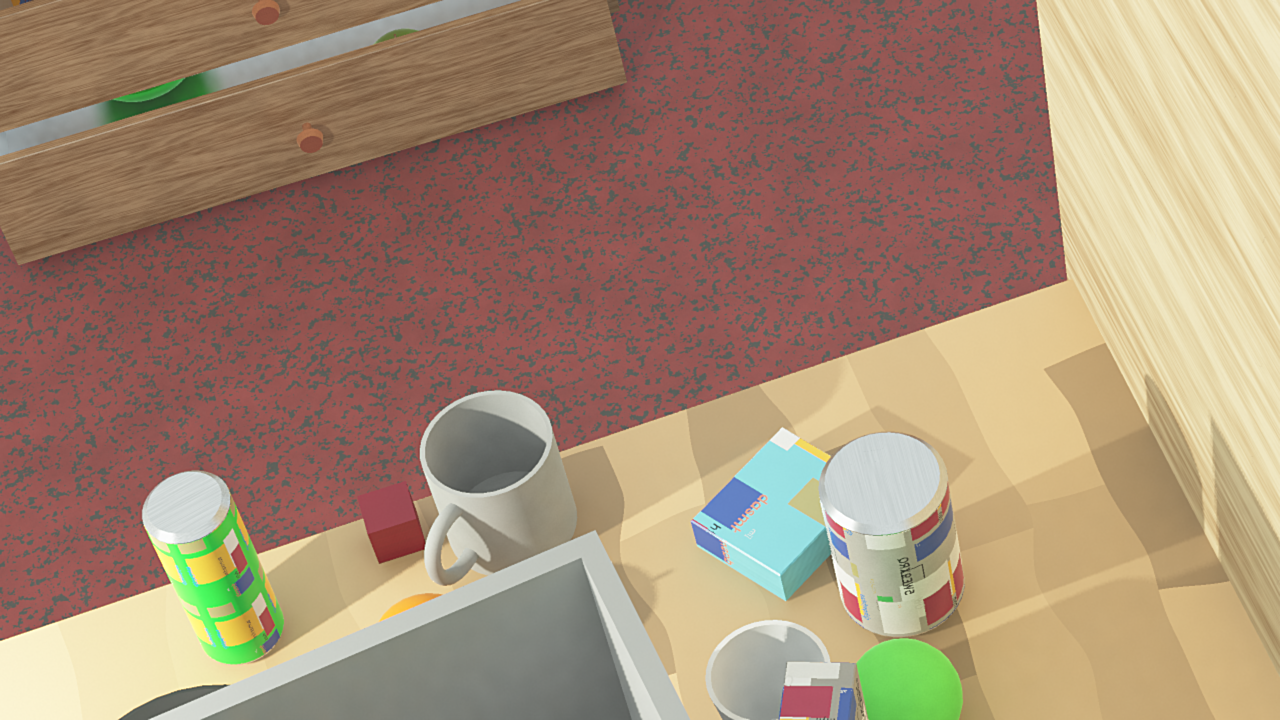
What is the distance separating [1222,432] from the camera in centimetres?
183.8

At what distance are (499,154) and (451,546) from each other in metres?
1.49

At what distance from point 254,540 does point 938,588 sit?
4.622ft

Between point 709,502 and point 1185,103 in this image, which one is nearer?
point 1185,103

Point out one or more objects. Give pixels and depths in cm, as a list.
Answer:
- block (392, 522): 204.3 cm

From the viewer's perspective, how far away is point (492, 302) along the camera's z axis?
11.076 feet

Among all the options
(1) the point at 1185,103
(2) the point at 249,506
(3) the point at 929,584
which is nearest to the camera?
(1) the point at 1185,103

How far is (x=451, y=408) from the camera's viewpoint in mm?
2027

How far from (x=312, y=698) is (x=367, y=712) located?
3.9 centimetres

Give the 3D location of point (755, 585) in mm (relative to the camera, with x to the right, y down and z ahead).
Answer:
(69, 136, 2005)

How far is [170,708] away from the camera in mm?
1995

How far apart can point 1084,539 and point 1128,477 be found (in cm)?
5.2

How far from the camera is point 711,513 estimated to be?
2011 mm

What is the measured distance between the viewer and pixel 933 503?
74.24 inches

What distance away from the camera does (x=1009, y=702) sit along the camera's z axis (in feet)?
6.30

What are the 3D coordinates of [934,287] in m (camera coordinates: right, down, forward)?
(0.290, -0.071, 3.289)

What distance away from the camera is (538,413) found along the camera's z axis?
2016 mm

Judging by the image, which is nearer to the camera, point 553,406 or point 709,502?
point 709,502
